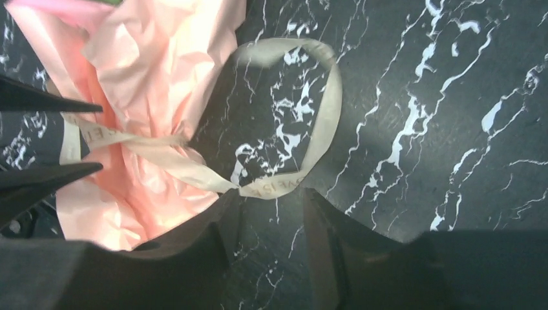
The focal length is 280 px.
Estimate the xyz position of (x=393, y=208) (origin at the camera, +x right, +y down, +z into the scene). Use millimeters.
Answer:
(111, 48, 262)

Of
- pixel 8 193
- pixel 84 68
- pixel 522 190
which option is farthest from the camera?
pixel 84 68

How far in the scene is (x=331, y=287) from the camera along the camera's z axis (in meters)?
0.08

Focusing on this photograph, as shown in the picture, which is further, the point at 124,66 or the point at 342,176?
the point at 342,176

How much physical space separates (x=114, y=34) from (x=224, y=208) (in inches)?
7.78

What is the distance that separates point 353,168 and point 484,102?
4.76 inches

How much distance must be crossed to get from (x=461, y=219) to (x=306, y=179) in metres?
0.14

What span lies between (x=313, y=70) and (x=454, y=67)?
121 mm

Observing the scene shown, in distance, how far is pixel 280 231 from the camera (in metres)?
0.30

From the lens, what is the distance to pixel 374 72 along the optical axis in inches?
10.10

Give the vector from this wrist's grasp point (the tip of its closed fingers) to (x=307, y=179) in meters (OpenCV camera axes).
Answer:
(0.036, 0.002, 0.136)

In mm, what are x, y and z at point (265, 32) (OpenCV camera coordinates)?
(-10, -128, 285)

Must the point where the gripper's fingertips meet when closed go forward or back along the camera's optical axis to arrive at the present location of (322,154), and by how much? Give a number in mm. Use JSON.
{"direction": "forward", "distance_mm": 129}

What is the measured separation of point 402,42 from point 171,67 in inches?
8.23

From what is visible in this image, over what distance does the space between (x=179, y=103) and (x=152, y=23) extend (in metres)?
0.07

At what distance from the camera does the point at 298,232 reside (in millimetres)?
293

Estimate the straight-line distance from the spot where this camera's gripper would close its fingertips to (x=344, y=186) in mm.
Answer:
144

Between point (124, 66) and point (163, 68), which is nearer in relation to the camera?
point (124, 66)

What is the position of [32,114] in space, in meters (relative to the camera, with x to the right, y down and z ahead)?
(-0.352, -0.063, 0.403)

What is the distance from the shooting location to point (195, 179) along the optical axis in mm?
269

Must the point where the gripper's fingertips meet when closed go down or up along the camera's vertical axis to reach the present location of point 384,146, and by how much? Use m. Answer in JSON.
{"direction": "up", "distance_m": 0.029}

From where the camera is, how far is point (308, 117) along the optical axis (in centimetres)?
27.9

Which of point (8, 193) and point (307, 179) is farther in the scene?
point (307, 179)

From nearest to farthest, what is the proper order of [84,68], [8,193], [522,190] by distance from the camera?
[8,193], [522,190], [84,68]

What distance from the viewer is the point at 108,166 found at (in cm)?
27.3

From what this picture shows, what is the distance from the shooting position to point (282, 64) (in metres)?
0.28

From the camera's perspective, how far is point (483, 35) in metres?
0.23
